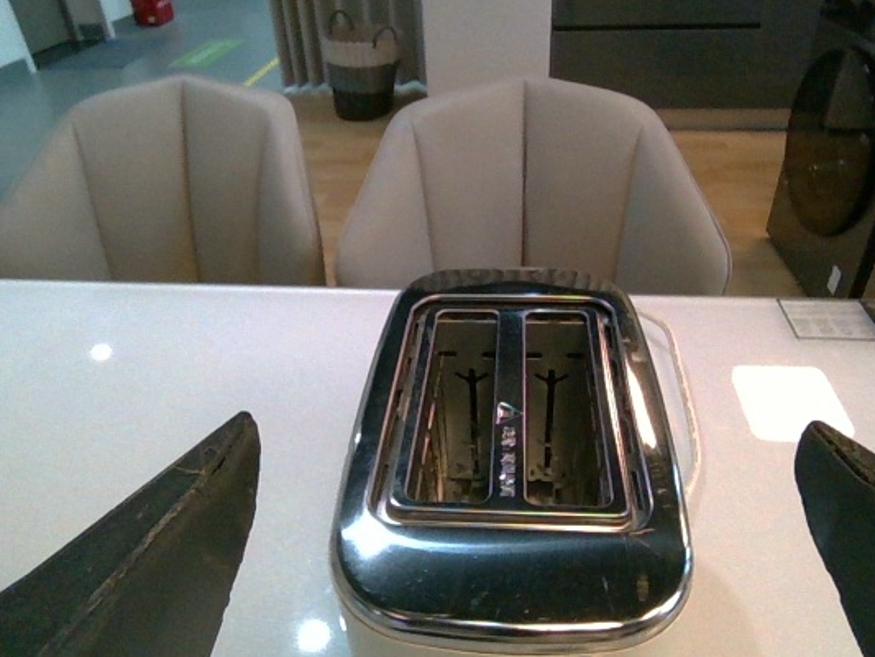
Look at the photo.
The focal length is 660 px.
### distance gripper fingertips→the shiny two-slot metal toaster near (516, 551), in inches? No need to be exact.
about 7 in

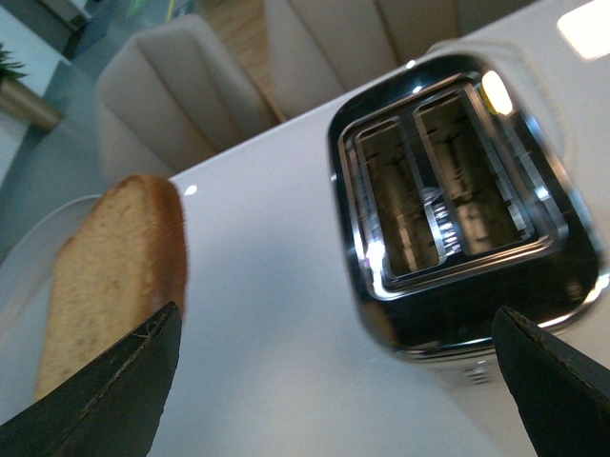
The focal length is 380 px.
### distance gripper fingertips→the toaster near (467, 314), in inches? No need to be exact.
about 6 in

